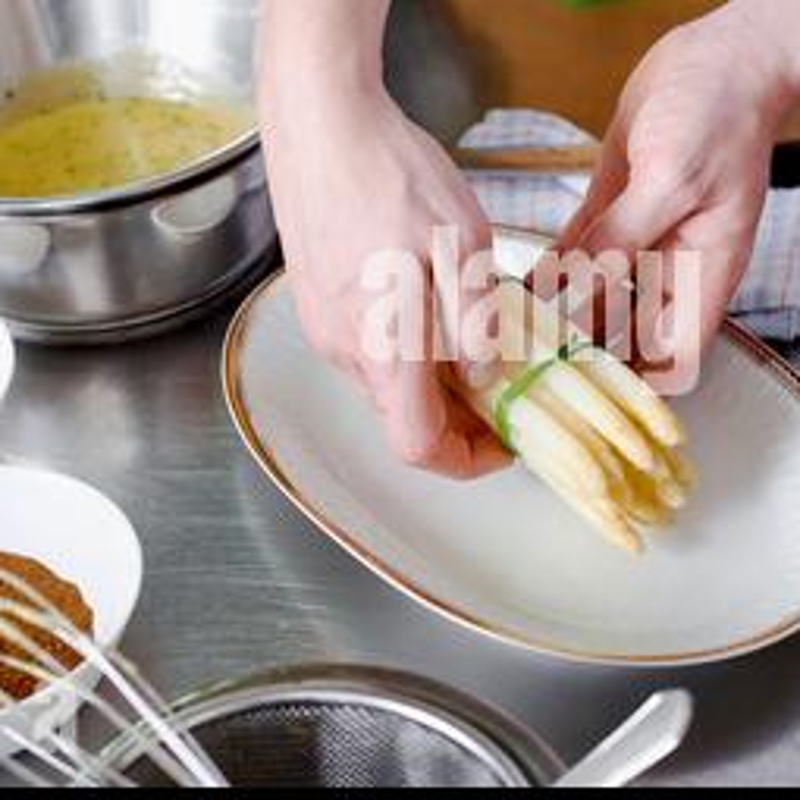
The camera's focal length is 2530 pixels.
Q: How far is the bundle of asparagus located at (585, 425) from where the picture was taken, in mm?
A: 1102 mm.
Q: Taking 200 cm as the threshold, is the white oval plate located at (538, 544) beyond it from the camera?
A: Nope.
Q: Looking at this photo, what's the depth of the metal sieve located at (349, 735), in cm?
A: 103.9 cm.
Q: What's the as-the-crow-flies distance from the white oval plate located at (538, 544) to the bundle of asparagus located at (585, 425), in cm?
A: 6.4 cm.
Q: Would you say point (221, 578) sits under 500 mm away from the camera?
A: Nope.
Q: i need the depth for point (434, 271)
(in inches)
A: 42.6 in.
